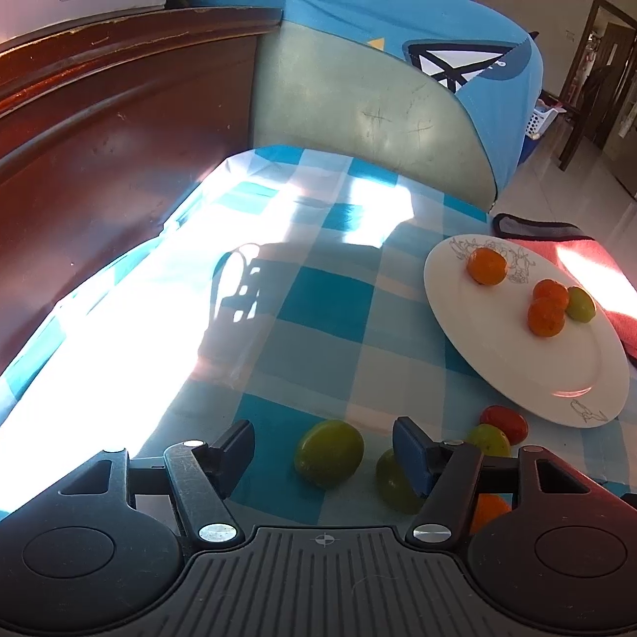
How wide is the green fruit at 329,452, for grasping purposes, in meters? 0.03 m.
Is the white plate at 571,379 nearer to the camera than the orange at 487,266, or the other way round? The white plate.
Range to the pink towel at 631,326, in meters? 0.27 m.
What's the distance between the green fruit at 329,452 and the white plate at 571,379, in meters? 0.20 m.
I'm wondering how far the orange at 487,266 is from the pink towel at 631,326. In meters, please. 0.18 m.
